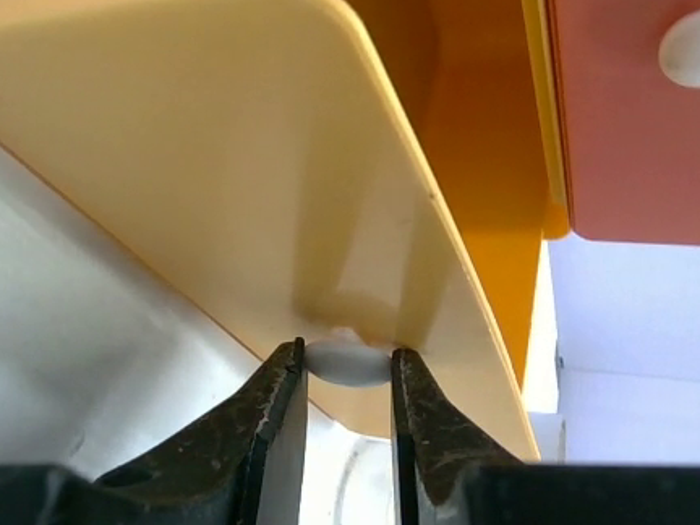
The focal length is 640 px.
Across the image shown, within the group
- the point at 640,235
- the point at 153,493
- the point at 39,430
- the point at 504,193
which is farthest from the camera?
the point at 504,193

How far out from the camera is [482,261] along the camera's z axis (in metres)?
0.240

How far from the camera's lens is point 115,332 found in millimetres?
135

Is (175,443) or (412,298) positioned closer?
(175,443)

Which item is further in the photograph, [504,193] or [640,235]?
[504,193]

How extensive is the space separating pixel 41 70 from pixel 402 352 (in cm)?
8.5

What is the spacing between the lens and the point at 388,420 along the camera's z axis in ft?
0.679

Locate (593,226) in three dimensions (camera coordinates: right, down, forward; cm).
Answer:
(8.8, -1.3, 22.6)

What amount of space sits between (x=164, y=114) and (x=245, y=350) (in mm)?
98

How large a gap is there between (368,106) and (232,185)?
3.1 centimetres

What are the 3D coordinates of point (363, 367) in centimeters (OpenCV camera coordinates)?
(0.3, 2.3, 14.1)

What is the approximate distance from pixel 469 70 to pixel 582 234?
110 mm

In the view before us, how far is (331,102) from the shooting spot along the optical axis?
3.18 inches

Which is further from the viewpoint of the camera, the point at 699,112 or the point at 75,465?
the point at 699,112

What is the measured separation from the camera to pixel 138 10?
7.6 cm

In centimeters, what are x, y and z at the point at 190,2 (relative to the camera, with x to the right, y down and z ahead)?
(-1.8, -2.9, 7.3)

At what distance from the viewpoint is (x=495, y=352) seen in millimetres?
133

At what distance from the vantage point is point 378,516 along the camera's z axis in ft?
0.862

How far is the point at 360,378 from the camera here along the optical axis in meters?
0.143

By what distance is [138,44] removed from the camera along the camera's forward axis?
8.1cm

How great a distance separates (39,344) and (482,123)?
0.696 feet

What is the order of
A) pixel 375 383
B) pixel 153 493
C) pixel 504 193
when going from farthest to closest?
1. pixel 504 193
2. pixel 375 383
3. pixel 153 493

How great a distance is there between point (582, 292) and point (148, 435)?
81.4 cm
